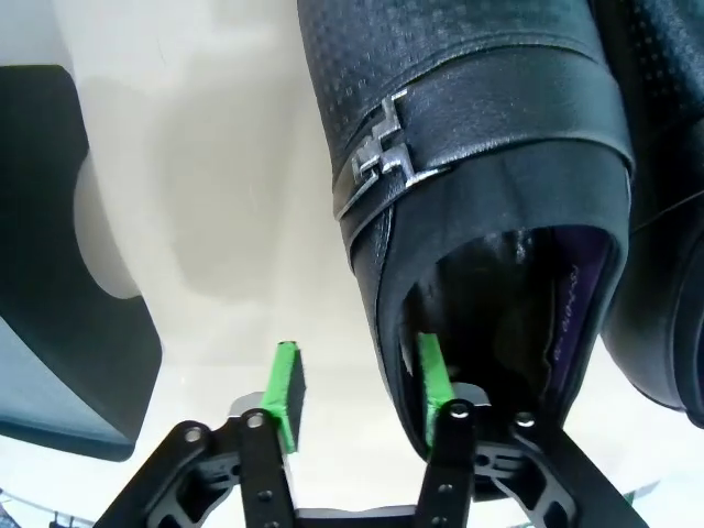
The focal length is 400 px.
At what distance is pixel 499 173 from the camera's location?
6.9 centimetres

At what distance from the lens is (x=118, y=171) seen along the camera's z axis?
0.16 meters

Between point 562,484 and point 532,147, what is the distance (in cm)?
7.3

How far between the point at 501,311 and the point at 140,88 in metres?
0.17

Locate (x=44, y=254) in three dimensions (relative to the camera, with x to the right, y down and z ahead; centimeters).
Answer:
(-12.0, -0.8, 12.2)

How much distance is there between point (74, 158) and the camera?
14.1cm

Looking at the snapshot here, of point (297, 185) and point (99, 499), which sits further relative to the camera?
point (99, 499)

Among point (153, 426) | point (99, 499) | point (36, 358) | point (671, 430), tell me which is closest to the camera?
point (36, 358)

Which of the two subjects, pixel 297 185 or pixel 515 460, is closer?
pixel 515 460

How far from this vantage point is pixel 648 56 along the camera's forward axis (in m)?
0.10

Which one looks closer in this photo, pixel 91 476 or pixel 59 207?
pixel 59 207

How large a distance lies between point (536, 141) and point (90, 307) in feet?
0.58

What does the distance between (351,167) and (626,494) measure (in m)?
0.52

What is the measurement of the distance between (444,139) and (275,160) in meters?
0.10

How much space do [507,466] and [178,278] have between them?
6.60 inches

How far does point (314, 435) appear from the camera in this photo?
25.1 cm

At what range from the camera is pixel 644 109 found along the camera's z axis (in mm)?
109

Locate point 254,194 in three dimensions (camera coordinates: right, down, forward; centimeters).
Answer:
(-4.3, -3.5, 16.6)

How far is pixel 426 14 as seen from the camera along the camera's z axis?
0.08 metres

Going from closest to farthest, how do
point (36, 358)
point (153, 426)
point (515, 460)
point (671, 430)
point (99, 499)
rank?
point (515, 460) < point (36, 358) < point (153, 426) < point (671, 430) < point (99, 499)

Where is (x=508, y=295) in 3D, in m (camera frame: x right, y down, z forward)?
(0.055, 0.007, 0.134)

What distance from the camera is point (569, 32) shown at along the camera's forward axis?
0.07 meters

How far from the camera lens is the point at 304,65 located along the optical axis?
0.14 m
